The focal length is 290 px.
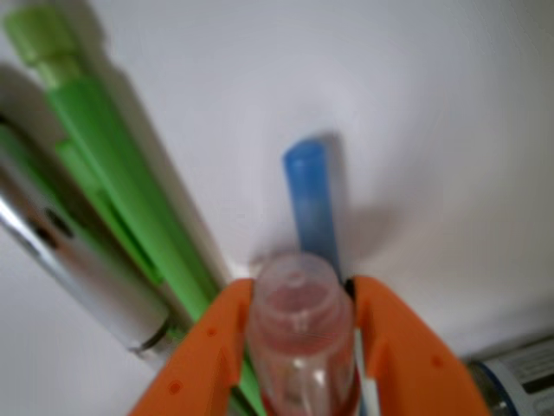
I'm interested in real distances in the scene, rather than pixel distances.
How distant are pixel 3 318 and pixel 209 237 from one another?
0.059 m

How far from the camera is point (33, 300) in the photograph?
0.071 meters

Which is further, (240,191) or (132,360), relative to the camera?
(132,360)

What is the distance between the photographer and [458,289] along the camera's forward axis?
80 millimetres

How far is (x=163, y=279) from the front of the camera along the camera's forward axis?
6.4 cm

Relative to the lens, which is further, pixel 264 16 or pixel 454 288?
pixel 454 288

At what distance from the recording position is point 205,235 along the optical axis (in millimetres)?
64

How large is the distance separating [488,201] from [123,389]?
0.113 meters

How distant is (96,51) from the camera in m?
0.047

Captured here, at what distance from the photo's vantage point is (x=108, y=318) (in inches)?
2.39

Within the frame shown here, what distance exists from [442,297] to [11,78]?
104 millimetres

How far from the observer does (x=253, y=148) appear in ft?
0.185

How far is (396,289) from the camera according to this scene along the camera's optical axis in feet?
0.256

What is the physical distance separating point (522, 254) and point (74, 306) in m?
0.113

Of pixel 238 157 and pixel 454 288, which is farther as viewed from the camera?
pixel 454 288

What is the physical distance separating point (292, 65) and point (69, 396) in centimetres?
11.4

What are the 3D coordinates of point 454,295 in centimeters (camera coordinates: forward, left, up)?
(8.1, -4.6, -2.3)

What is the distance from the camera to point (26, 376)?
0.085 metres

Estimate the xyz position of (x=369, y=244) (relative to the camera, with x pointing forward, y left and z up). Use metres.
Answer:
(0.070, -0.020, -0.008)

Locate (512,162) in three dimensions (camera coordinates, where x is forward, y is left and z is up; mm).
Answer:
(63, -48, 11)

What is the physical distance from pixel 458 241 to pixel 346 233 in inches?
1.11
